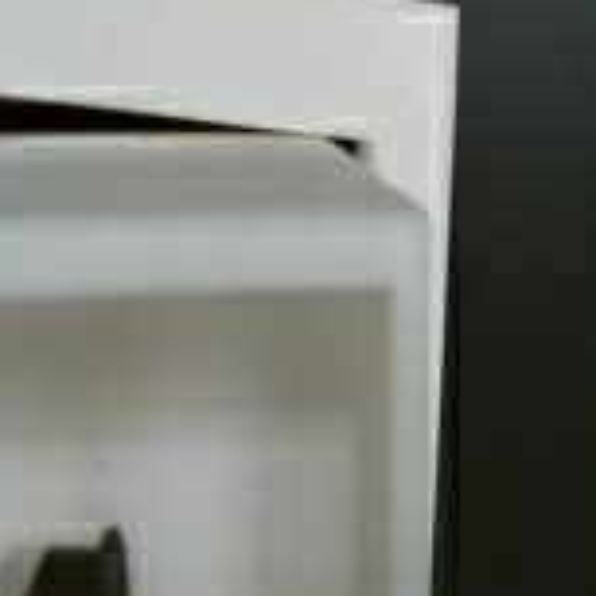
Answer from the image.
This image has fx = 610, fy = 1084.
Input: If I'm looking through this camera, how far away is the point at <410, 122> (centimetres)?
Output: 15.1 centimetres
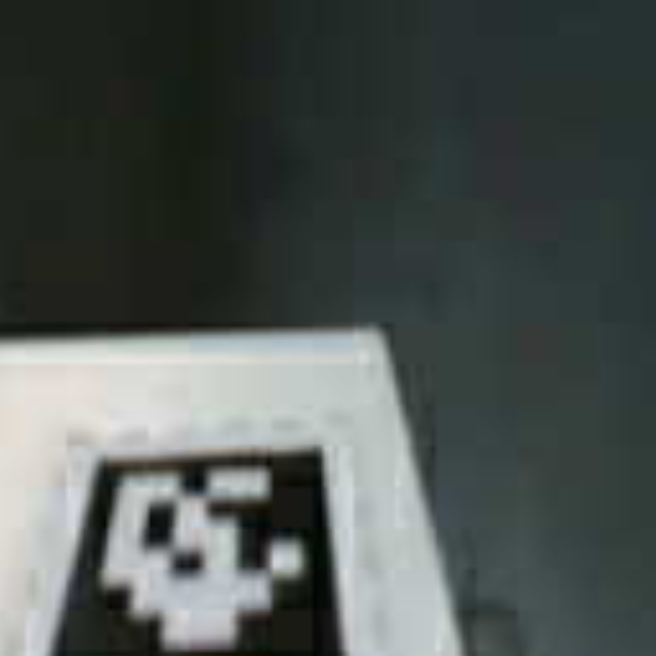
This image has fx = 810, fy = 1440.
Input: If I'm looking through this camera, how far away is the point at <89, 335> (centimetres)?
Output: 13.9 centimetres
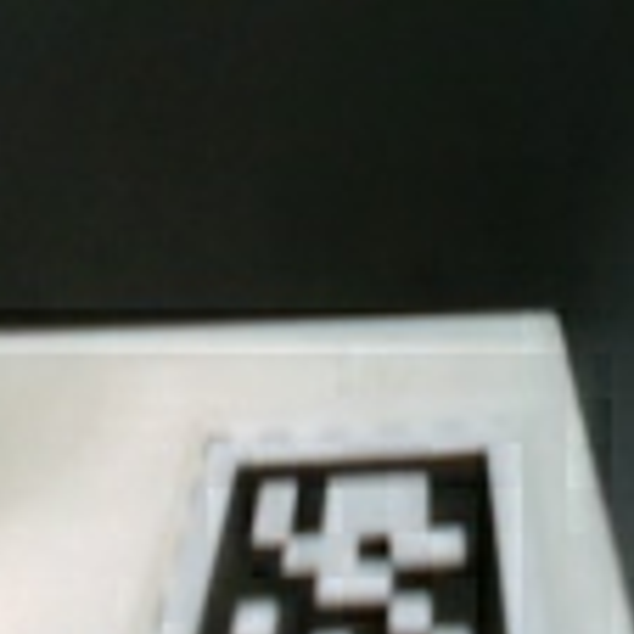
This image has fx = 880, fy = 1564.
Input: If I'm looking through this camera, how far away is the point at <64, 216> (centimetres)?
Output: 10.7 centimetres
